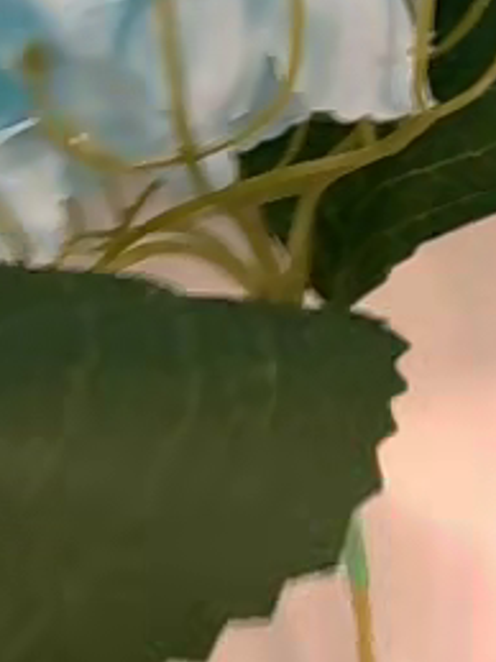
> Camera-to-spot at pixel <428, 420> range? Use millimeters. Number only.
196
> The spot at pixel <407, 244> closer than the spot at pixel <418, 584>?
yep
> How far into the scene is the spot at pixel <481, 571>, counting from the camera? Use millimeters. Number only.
197
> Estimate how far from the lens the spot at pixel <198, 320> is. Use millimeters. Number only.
117
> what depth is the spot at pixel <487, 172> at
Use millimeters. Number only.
152
